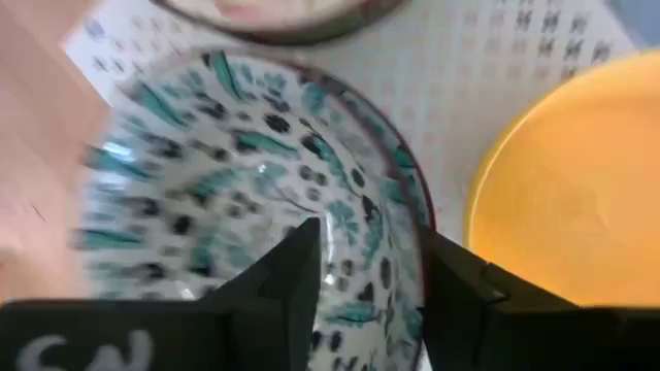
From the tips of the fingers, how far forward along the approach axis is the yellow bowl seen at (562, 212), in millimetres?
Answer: 35
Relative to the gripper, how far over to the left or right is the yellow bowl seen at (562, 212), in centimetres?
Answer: right: 9.0
